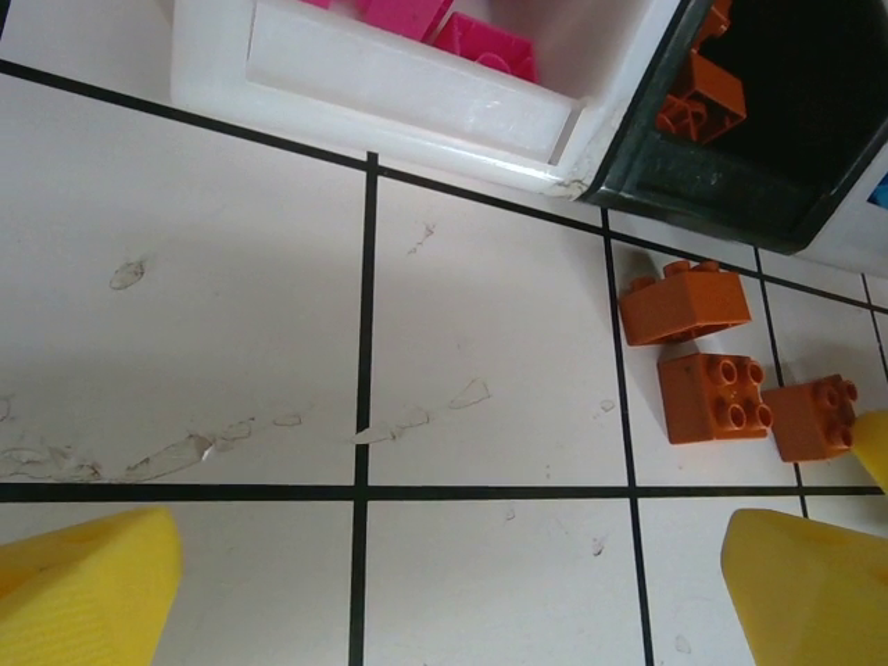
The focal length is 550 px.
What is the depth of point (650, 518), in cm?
19.2
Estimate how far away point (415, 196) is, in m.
0.18
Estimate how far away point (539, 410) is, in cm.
18.2
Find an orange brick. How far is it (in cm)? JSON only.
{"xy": [711, 389], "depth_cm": 19.6}
